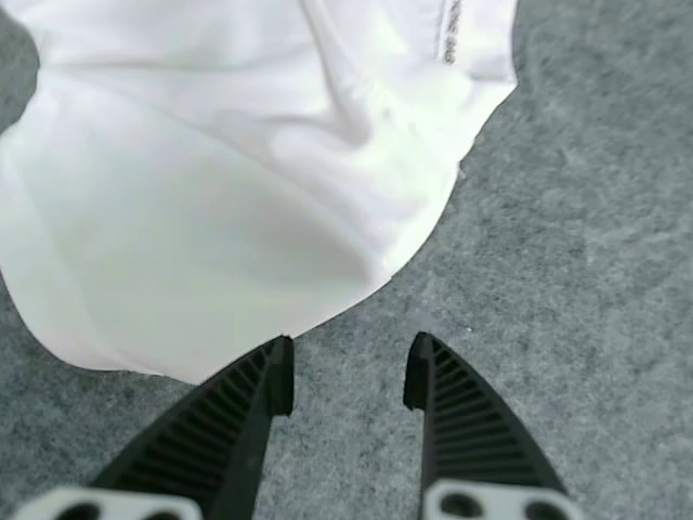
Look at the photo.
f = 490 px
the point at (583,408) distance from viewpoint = 16.6cm
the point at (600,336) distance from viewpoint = 16.9cm
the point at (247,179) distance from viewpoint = 16.6cm
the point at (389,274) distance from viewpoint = 16.4cm
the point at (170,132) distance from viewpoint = 16.9cm
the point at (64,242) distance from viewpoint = 16.5cm
